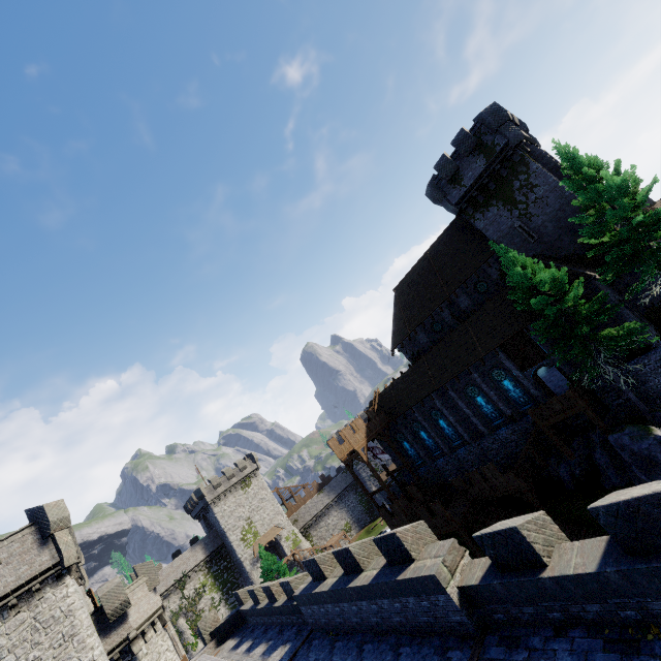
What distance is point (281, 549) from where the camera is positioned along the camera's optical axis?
5469 cm

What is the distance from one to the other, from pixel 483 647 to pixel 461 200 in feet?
94.0

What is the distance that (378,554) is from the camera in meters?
12.7

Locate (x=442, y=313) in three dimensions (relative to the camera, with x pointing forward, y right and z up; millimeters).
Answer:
(32656, 11073, 1684)

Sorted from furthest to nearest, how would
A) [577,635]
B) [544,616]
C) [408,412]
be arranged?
[408,412], [544,616], [577,635]

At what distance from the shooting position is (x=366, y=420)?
223 ft

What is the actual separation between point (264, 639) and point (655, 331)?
30614mm

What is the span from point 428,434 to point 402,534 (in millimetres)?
25873

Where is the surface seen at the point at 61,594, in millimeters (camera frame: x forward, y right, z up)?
(19031, -15493, -15195)

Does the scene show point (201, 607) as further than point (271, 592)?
Yes

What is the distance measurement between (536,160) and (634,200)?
28.3ft

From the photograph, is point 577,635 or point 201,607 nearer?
point 577,635

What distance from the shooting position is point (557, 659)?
6.55 meters

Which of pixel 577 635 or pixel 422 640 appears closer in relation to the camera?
pixel 577 635

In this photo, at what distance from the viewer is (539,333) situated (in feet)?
70.0

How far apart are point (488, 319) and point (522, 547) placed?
75.8 ft

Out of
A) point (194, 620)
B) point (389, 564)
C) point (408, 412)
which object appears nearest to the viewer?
point (389, 564)

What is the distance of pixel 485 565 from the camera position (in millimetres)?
8727

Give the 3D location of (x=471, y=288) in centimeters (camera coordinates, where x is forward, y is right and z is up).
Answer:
(3031, 1293, 384)

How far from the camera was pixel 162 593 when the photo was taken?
4641cm

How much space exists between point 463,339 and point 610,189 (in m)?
15.1

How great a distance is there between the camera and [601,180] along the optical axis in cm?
1912

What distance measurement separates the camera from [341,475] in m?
65.6
